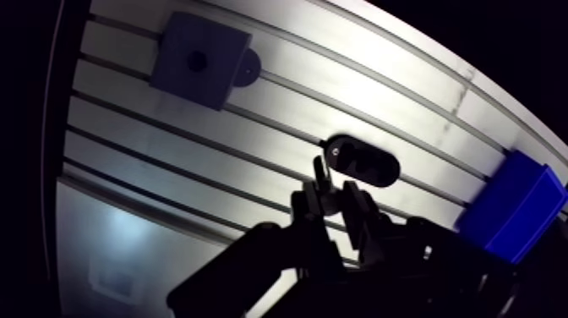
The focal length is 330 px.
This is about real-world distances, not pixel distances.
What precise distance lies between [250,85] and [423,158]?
0.788ft

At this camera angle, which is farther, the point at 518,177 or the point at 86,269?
the point at 86,269

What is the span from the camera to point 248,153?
390 millimetres

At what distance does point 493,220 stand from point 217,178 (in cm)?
38.4

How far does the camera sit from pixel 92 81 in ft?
1.15

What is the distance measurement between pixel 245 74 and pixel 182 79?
82 millimetres

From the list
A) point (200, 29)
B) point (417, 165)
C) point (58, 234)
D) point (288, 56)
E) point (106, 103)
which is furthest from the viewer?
point (58, 234)

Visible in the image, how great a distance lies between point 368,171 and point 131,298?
0.43 m

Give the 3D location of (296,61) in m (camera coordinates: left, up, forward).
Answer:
(-0.027, 0.111, 0.346)

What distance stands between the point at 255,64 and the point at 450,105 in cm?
24.7

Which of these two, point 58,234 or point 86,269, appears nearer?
point 58,234

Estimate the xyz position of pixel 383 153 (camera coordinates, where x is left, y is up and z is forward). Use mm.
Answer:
(-136, 11, 381)

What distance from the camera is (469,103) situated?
0.36m

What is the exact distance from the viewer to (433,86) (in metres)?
0.35

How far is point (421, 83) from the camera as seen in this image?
1.158 feet

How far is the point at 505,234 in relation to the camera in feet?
1.40

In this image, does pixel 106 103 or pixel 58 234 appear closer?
pixel 106 103

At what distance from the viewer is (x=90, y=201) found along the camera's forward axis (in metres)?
0.40

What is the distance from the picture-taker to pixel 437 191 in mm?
422

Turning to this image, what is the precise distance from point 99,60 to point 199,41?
0.17 meters

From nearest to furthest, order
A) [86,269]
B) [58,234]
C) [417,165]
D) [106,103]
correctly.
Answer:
[106,103] → [417,165] → [58,234] → [86,269]

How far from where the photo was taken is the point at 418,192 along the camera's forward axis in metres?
0.41

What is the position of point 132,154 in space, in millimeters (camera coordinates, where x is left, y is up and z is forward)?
(180, 10, 393)
